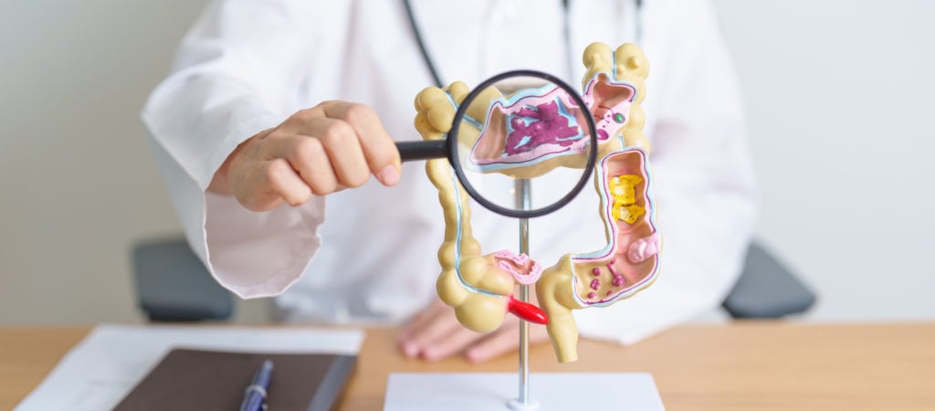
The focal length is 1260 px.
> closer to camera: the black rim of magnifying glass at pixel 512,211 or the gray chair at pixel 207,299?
The black rim of magnifying glass is closest.
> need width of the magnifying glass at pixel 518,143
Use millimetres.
Probably around 89 millimetres.
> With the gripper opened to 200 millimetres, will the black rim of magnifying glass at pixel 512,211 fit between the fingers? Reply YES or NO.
YES.
